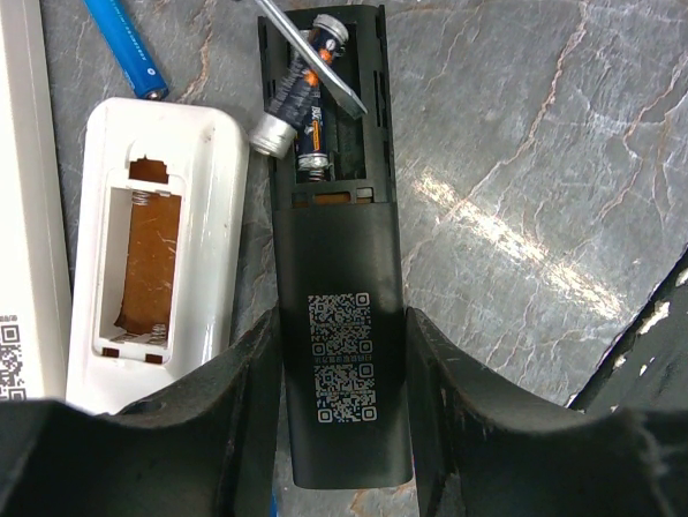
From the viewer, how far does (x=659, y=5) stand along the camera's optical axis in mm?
142

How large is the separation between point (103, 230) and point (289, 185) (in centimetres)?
5.7

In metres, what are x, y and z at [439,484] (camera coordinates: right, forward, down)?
(0.020, 0.093, 0.047)

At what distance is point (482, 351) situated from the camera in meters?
0.15

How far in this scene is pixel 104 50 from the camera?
0.500ft

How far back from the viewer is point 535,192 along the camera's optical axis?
14.7 cm

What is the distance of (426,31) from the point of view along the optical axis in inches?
5.76

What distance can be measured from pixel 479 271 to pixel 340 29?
0.283 ft

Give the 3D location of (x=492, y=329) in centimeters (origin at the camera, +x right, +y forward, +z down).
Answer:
(5.0, 15.0, 2.4)

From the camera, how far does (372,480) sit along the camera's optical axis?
0.14 meters

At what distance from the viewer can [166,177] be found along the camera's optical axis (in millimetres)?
135

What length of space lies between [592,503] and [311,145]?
115mm

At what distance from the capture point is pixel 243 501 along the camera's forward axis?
89 mm

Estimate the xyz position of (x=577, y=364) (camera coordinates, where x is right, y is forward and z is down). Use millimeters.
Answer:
(79, 149, 36)

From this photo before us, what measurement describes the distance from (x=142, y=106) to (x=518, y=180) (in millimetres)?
119

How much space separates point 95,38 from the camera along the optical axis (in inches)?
6.00

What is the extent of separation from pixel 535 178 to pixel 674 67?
0.06 meters

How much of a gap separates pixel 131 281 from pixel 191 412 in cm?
8.4
